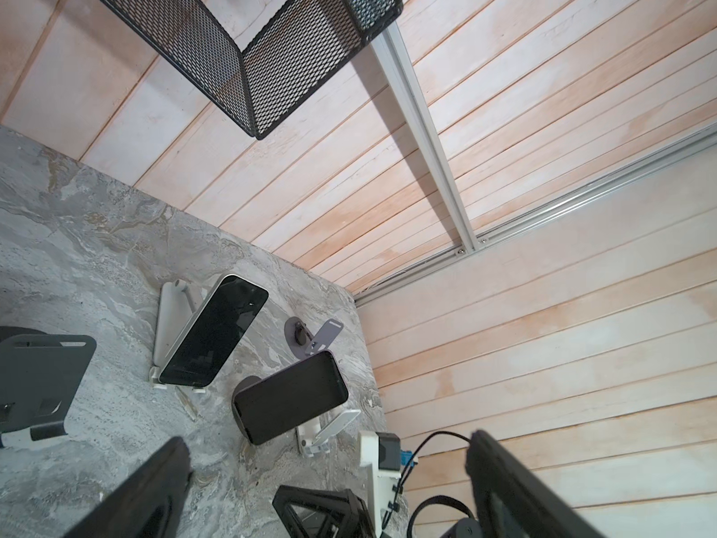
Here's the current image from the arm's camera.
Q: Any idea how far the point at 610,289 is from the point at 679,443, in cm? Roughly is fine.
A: I'd say 30 centimeters.
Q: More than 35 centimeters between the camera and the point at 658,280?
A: yep
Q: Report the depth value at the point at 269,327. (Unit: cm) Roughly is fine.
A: The point at 269,327 sits about 55 centimeters away.
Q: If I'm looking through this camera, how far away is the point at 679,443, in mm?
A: It's about 651 millimeters away.
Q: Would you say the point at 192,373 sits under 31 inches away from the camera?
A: yep
